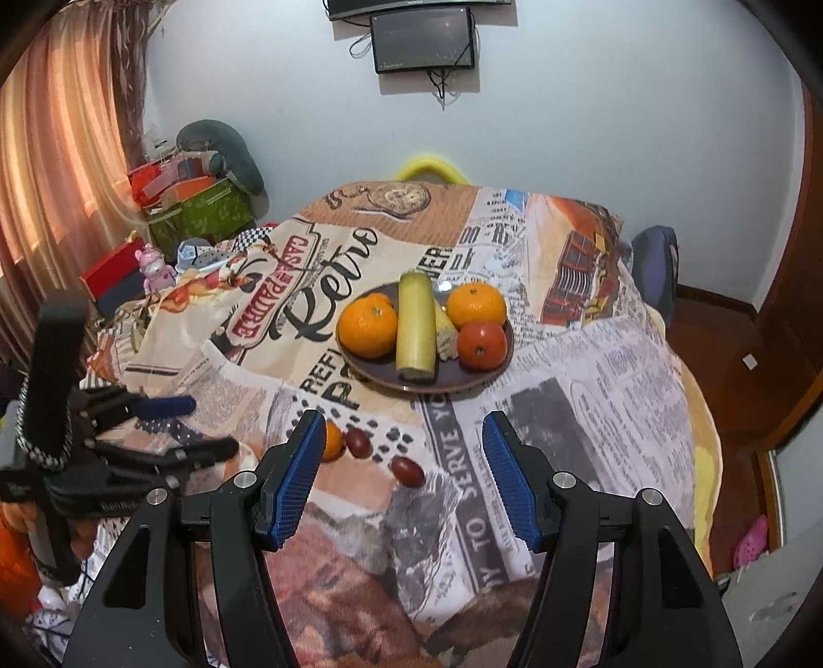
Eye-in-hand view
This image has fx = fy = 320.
From the gripper camera's point of view, where exactly is the pale stub? Please answer with x, y, z in centimetres using the axes x forward, y right, z up.
Answer: (31.4, 4.3, 0.6)
